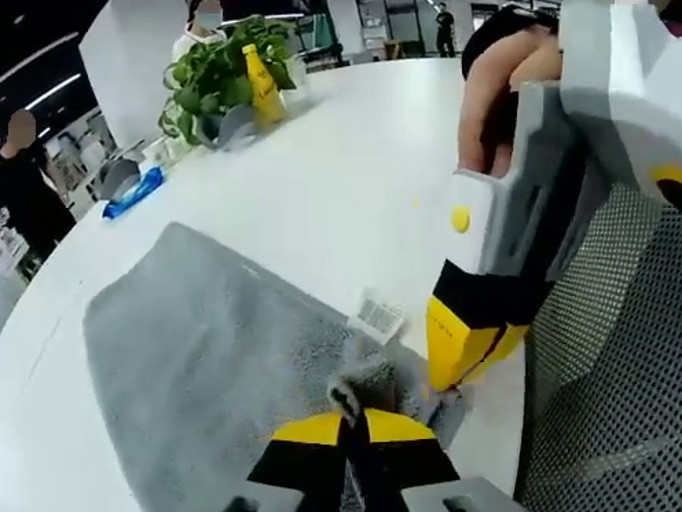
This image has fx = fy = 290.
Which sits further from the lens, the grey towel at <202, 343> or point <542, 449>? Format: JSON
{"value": "grey towel at <202, 343>"}
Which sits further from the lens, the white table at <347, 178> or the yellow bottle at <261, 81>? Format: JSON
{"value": "yellow bottle"}
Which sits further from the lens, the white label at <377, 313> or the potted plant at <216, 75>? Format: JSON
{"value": "potted plant"}
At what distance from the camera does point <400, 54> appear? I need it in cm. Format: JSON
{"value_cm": 516.9}
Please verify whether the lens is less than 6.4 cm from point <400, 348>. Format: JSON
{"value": false}
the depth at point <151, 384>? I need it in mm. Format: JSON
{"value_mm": 174}
